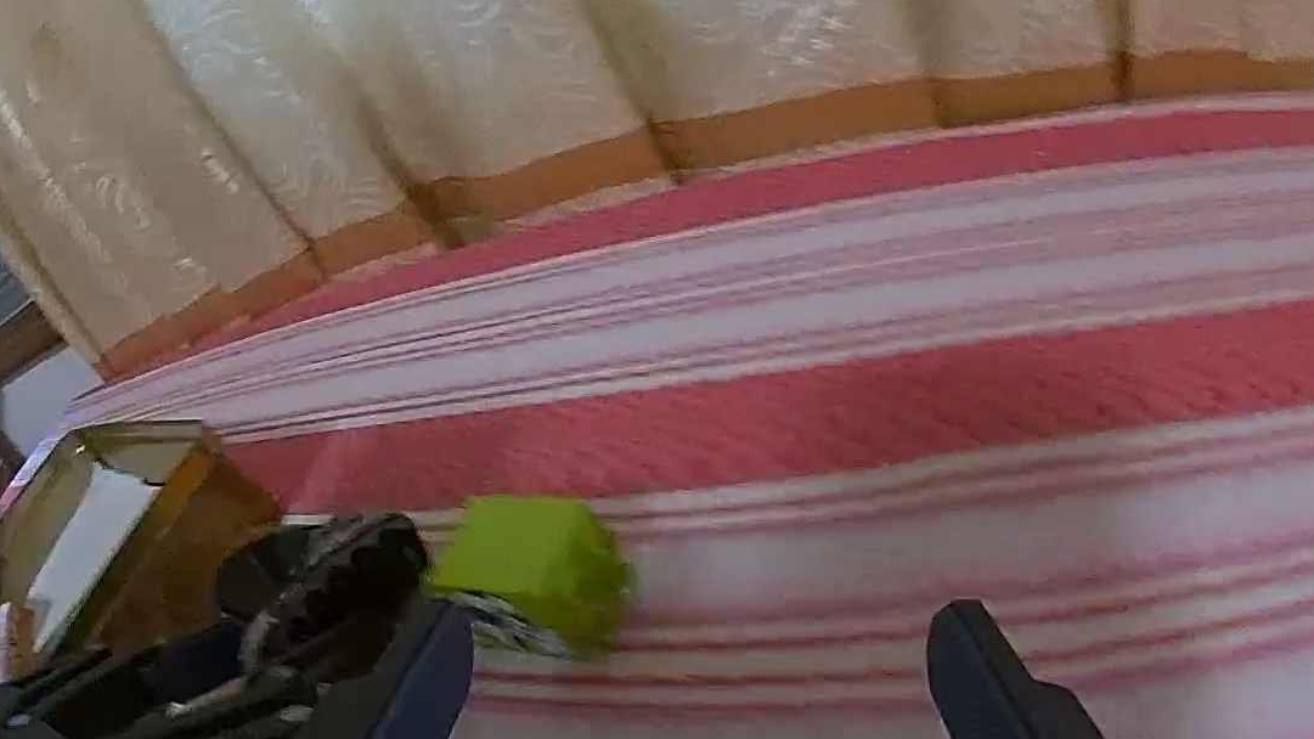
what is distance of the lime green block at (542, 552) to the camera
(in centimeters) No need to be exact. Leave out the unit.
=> 18
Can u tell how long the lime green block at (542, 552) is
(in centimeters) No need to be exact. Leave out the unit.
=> 5
